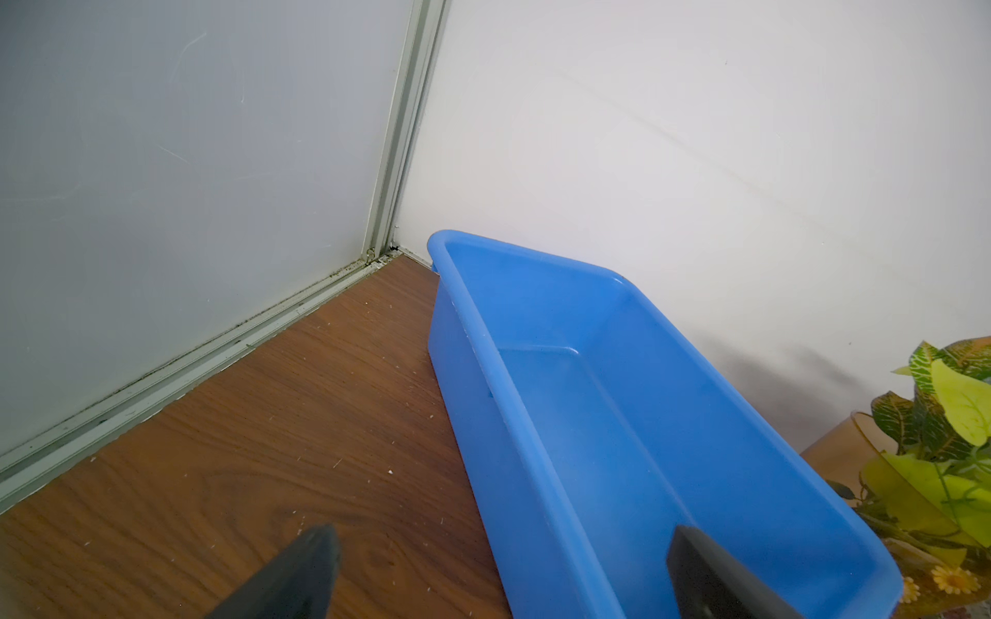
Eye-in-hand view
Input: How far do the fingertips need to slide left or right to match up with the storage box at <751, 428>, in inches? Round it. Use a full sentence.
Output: Lining my fingers up with the storage box at <751, 428> takes a sideways move of 10 inches to the right.
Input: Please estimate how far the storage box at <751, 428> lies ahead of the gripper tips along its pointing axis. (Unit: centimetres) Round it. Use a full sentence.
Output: The forward offset of the storage box at <751, 428> from the gripper's fingertips along the gripper's axis is 21 centimetres.
